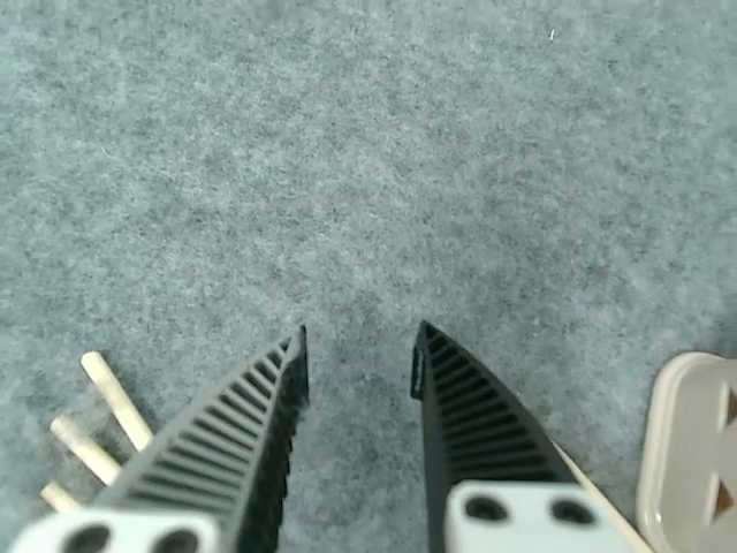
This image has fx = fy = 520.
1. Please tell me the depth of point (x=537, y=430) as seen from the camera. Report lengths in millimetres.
94 millimetres, roughly.
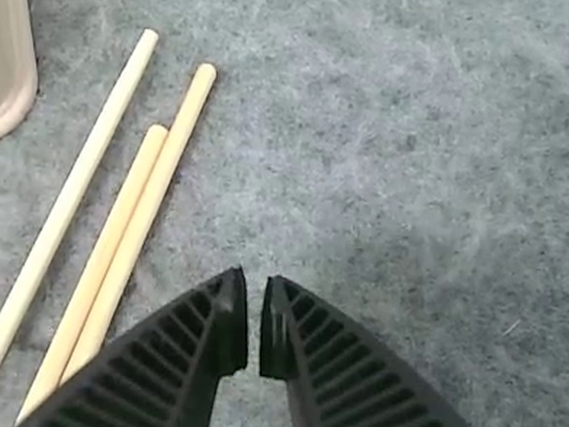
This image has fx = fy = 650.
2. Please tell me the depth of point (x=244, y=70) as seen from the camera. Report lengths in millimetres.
189 millimetres, roughly.
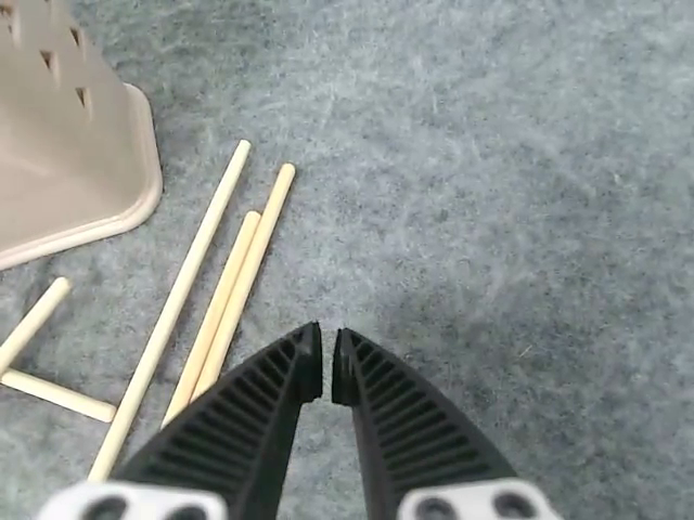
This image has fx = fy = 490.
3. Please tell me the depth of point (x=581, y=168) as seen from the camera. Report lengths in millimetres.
175 millimetres, roughly.
